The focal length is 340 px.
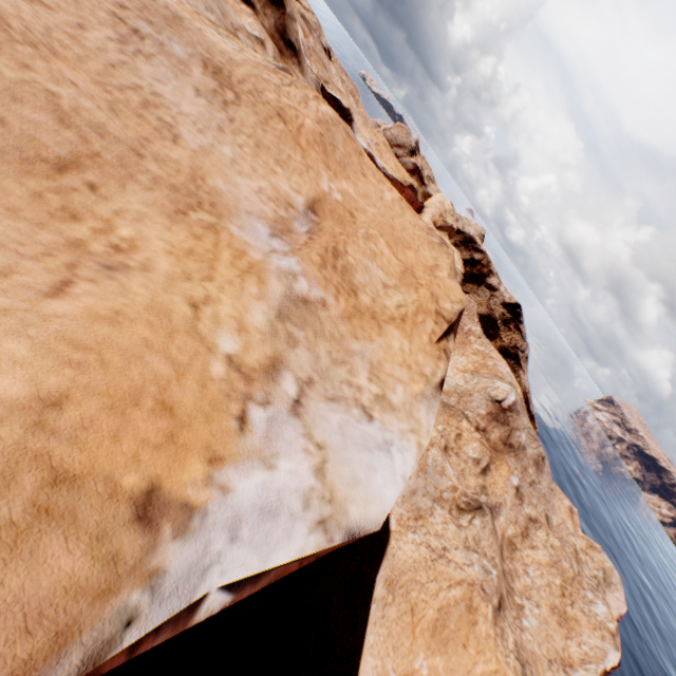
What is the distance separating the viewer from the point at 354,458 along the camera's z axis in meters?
3.99

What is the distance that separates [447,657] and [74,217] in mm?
16433

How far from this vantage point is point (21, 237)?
2.74m

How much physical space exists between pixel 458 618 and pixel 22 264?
1657 cm

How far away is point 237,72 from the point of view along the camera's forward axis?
6.67m

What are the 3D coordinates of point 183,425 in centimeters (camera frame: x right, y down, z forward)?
(-127, 72, 278)

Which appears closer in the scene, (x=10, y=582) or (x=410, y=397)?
(x=10, y=582)

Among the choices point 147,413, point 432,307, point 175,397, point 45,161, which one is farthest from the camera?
point 432,307

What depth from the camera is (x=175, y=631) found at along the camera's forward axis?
2.29 m

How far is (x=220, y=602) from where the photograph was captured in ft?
8.55

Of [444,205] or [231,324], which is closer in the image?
[231,324]

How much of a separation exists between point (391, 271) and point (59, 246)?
5683mm

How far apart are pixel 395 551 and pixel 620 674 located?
4043 cm

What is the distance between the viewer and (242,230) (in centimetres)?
480

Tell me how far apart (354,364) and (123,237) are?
132 inches

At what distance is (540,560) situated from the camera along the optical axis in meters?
18.1

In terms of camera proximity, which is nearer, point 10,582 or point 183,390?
point 10,582

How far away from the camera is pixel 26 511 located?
170cm

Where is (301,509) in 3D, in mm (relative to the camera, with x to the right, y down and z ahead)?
(-344, 1621, 3191)

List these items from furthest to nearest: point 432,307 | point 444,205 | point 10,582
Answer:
point 444,205 → point 432,307 → point 10,582

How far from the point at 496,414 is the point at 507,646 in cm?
1154

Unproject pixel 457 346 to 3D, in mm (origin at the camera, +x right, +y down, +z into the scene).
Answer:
(9011, 675, 25406)

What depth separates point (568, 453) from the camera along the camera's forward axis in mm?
70062
